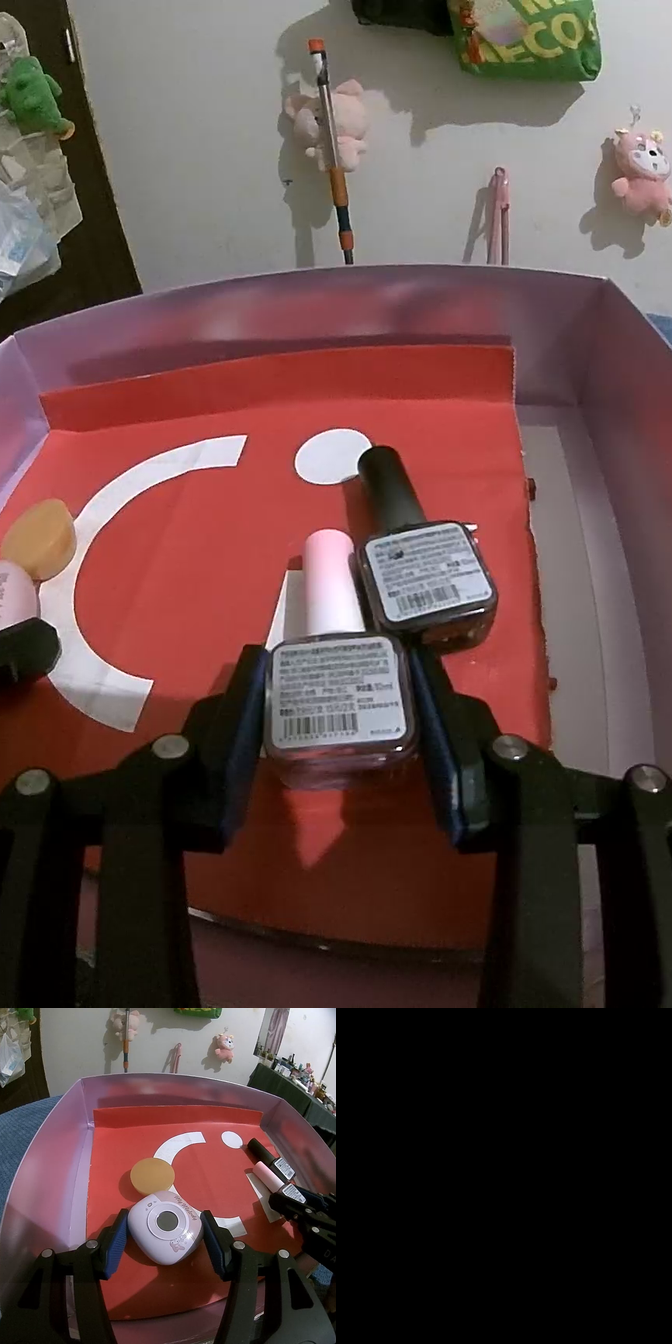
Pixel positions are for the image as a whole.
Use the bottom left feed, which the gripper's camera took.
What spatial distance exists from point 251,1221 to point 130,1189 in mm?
119

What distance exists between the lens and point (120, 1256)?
0.09 meters

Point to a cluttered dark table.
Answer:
(303, 1093)

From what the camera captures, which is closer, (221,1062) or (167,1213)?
(167,1213)

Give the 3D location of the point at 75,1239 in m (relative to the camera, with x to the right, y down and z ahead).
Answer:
(-0.073, 0.051, 0.104)

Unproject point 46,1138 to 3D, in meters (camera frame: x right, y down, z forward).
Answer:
(-0.088, -0.027, 0.089)

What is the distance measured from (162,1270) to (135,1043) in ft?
4.13

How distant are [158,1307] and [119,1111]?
199mm

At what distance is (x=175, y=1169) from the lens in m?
0.16

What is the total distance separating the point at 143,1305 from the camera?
8.3 centimetres

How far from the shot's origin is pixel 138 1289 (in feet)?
0.30

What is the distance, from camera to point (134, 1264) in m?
0.10

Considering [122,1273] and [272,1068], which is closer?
[122,1273]

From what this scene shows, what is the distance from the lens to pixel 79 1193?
0.13 meters

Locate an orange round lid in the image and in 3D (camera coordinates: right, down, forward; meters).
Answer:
(152,1176), at (-0.013, 0.000, 0.134)

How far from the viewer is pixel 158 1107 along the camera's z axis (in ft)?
0.60

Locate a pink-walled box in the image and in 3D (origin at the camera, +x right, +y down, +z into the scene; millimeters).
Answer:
(45, 1168), at (-85, -5, 86)

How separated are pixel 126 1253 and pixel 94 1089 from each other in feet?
0.57

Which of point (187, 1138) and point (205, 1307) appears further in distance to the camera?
point (187, 1138)

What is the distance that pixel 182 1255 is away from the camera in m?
0.09
